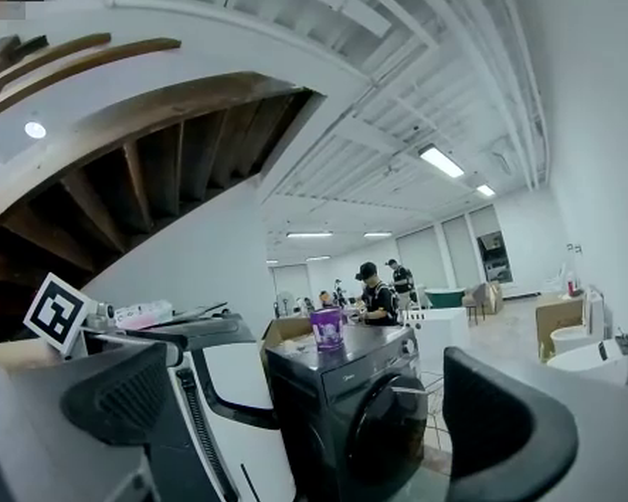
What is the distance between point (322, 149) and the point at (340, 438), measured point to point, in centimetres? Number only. 241
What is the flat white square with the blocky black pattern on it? It is a printed fiducial marker, the kind cameras use for tracking.
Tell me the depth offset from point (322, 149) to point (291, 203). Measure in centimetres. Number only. 120
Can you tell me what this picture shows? A wide-angle view of a bright white indoor space with a dark curved staircase overhead, a front-loading washing machine in the middle, and a few people working in the background.
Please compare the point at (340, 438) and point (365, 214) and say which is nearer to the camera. point at (340, 438)
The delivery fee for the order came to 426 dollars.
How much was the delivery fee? 426 dollars
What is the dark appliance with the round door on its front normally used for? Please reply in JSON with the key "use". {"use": "washing clothes"}
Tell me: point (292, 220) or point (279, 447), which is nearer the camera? point (279, 447)
